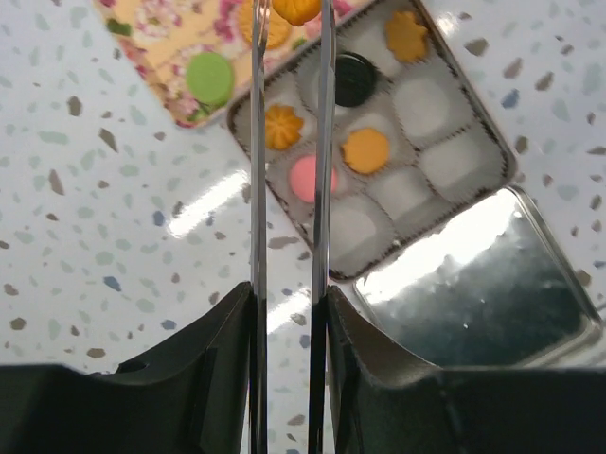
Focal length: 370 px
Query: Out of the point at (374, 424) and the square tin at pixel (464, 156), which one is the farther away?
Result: square tin at pixel (464, 156)
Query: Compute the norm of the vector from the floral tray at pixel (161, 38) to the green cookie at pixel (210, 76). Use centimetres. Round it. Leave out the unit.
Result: 6
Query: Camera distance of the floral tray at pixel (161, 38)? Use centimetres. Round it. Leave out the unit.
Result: 34
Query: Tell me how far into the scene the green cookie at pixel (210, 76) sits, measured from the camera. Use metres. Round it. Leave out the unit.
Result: 0.34
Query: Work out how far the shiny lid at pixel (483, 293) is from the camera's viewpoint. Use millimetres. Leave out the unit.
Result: 363
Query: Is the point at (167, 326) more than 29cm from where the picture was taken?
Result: yes
